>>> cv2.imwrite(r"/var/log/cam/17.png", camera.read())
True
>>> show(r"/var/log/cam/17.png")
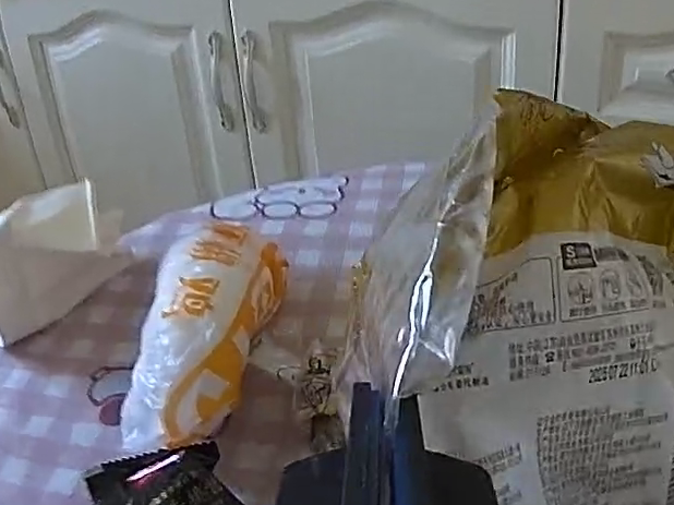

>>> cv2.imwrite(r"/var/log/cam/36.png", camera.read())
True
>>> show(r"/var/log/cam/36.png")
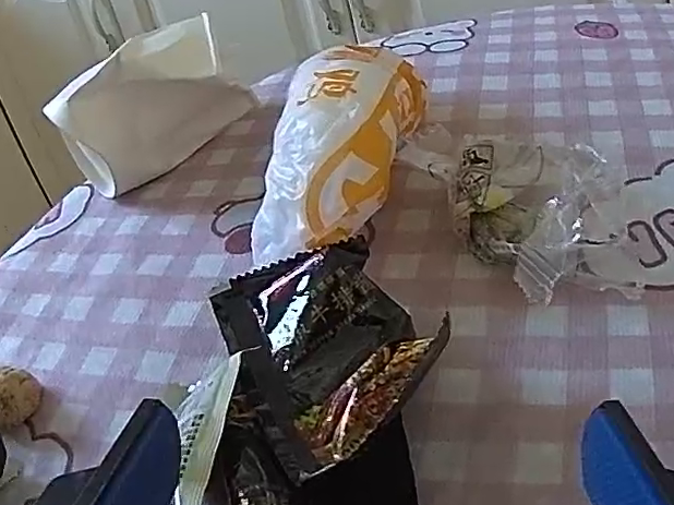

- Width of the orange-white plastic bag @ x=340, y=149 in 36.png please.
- Around 4.0 cm, I'd say.
